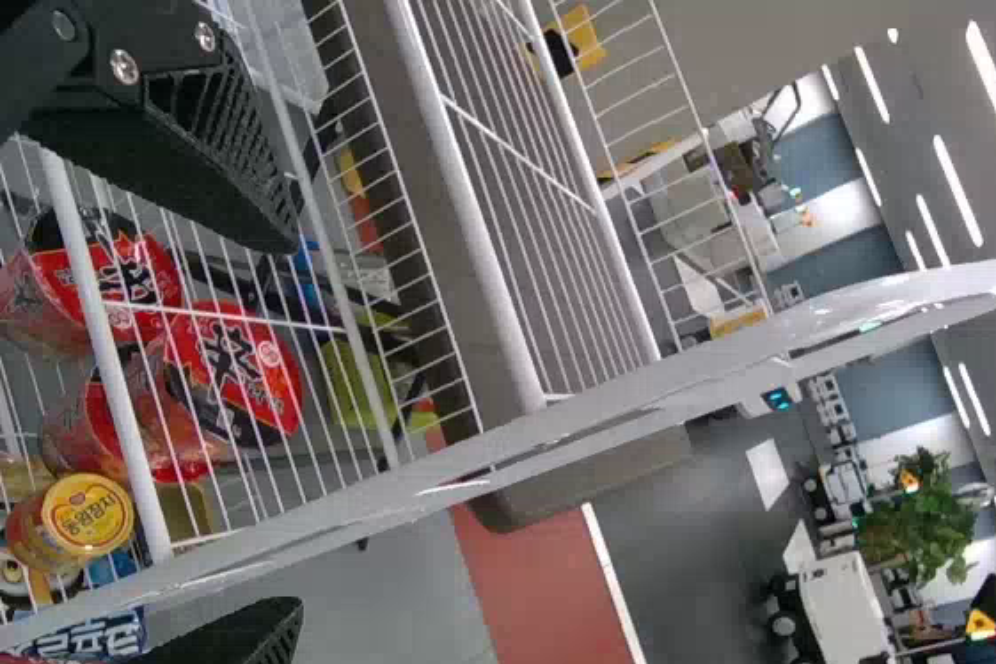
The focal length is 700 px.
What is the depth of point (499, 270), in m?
0.34
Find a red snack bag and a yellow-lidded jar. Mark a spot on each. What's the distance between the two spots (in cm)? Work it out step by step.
Red snack bag: pixel (41, 309), depth ≈ 60.4 cm
Yellow-lidded jar: pixel (73, 522), depth ≈ 60.1 cm
Gap in the image plane ≈ 18.8 cm
Depth gap = 60.4 - 60.1 = 0.3 cm
Straight-line distance = sqrt(gap in the image plane^2 + depth gap^2) = sqrt(18.8^2 + 0.3^2) = 18.8 cm
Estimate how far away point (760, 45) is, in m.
1.93
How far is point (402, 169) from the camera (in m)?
0.65
